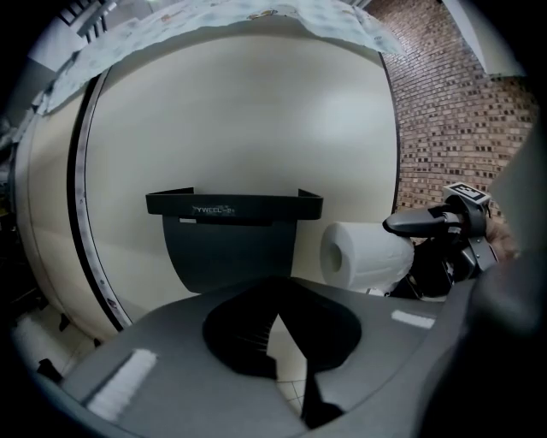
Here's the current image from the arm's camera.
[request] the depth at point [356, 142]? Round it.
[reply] Around 19 cm.
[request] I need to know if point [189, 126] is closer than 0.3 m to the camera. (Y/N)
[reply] Y.
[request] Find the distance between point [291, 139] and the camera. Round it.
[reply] About 19 cm from the camera.
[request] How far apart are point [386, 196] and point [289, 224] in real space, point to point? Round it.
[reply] Roughly 25 cm in a straight line.
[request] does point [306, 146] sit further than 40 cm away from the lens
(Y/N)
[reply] N.
